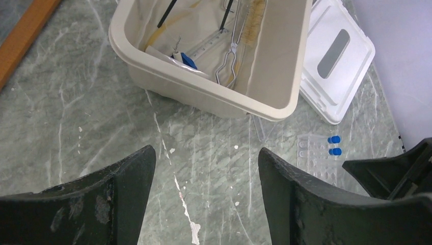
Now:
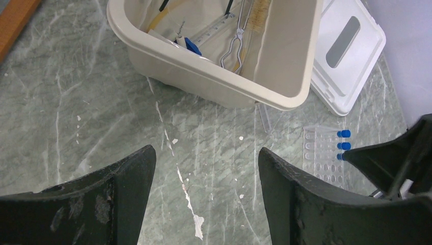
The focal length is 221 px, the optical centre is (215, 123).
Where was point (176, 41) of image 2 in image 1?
[172, 56]
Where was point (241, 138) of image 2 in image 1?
[236, 146]
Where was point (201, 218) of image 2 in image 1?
[198, 225]
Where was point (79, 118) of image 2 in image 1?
[80, 129]
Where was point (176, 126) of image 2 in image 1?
[173, 136]
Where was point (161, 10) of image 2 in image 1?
[159, 27]
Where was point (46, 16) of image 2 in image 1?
[51, 34]
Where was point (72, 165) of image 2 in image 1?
[73, 174]
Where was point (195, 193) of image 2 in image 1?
[192, 201]
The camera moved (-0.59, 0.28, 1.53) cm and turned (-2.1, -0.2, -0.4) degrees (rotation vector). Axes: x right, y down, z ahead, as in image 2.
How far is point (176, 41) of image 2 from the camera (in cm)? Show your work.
In image 1: (172, 56)
Lens distortion: small
Corrected for the turn = (172, 56) rotated by (2.1, 0.2, 0.4) degrees = (173, 47)
Disparity in y = 47 - 41 = 6 px, too small to triangulate
Depth by eye ≈ 29.5 cm
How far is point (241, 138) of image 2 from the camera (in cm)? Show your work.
In image 1: (236, 146)
Lens distortion: small
Corrected for the turn = (236, 146) rotated by (2.1, 0.2, 0.4) degrees = (237, 138)
Disparity in x = 237 - 241 = -4 px, too small to triangulate
Depth by eye ≈ 37.1 cm
